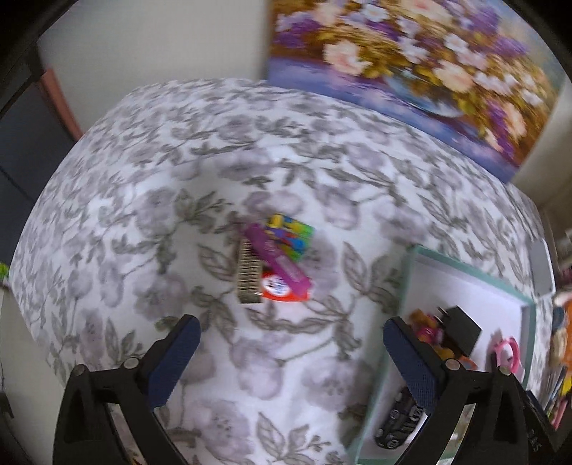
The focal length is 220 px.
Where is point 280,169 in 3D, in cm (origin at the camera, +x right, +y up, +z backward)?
(-1.2, 10.4, -26.6)

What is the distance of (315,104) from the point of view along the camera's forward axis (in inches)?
13.03

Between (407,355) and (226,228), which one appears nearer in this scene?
(407,355)

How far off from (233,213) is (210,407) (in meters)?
0.208

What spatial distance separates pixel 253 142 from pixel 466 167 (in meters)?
0.388

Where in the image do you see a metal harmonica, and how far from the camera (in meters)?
[248,275], 0.180 meters

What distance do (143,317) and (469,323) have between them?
1.155 feet

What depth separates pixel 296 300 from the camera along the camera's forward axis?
20.2 centimetres

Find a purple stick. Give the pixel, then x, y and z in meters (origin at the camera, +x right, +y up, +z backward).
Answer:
(275, 265), at (-0.012, -0.011, -0.186)

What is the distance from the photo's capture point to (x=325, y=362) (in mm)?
185

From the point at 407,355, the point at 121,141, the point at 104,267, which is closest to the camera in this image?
the point at 407,355

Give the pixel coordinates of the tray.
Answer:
(472, 274)

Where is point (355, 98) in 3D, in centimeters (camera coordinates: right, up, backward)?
(12.5, 29.1, -33.0)

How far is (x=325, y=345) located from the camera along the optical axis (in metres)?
0.191

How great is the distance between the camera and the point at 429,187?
0.266 metres

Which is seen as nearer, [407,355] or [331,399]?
[407,355]

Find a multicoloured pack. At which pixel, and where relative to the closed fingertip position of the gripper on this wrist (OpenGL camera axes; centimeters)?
[293, 233], offset (0.4, 5.2, -7.1)

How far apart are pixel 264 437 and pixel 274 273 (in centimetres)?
16.4

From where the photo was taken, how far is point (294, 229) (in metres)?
0.203

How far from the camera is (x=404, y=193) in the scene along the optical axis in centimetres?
25.9

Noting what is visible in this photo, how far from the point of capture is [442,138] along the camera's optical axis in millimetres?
312
